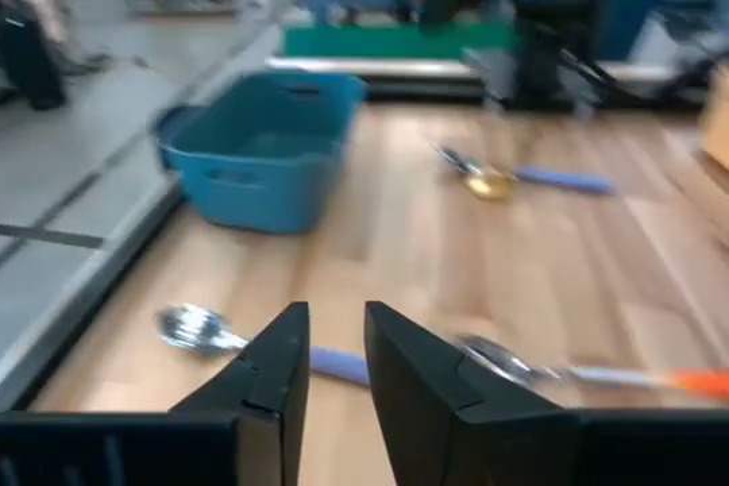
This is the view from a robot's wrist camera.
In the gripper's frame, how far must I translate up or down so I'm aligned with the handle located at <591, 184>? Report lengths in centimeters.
down 3.0 centimeters
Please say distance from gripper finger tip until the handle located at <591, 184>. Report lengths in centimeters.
41.3 centimeters
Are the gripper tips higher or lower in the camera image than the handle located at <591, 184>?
lower
